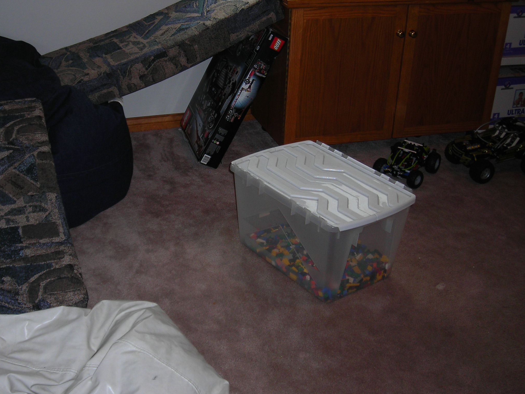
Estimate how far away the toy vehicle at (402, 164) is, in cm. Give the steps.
Endpoints: (391, 146), (437, 170)
Real size ≈ 20.3 cm
Size in the image = √((437 - 391)² + (170 - 146)²) = 52 px
Focal length ≈ 730 px
Depth = focal length · real size / size in the image = 730 · 20.3 / 52 = 285.0 cm
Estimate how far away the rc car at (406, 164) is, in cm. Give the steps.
Endpoints: (390, 146), (437, 170)
Real size ≈ 20.2 cm
Size in the image = √((437 - 390)² + (170 - 146)²) = 53 px
Depth = focal length · real size / size in the image = 730 · 20.2 / 53 = 278.2 cm
